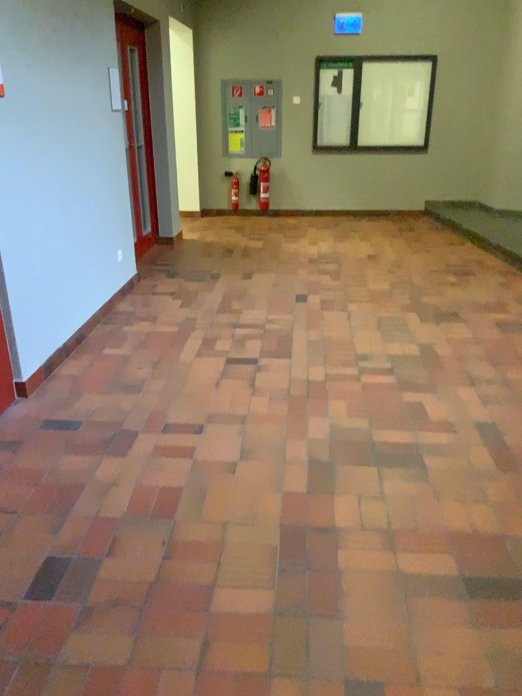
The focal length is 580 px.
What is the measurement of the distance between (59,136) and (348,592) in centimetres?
293

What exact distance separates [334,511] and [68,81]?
295 centimetres

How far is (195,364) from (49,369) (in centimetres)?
87

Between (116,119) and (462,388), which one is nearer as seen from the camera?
(462,388)

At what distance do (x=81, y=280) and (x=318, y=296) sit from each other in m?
1.89

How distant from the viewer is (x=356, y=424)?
2848 millimetres

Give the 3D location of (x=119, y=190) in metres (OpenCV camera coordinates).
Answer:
(-1.12, -1.20, 4.60)

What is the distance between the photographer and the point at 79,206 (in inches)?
147

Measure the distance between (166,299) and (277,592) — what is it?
10.4ft

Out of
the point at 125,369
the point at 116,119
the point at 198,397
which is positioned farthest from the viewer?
the point at 116,119

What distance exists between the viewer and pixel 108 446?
2.67 metres

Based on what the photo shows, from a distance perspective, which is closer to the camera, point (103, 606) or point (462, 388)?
point (103, 606)

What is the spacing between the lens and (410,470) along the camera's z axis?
97.6 inches

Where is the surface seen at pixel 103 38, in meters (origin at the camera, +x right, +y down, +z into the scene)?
(-1.11, -2.14, 4.08)

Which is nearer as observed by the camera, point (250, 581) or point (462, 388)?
point (250, 581)

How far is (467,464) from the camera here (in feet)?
8.29

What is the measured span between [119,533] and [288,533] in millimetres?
619

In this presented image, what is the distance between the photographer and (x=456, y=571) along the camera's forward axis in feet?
6.38

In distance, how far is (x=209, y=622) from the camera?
1.75 meters

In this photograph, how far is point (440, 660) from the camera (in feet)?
5.37

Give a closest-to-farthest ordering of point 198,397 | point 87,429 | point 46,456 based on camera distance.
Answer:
point 46,456, point 87,429, point 198,397

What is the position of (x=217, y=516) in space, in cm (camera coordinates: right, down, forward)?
(-16, 67, 220)

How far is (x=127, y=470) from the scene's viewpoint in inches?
98.0
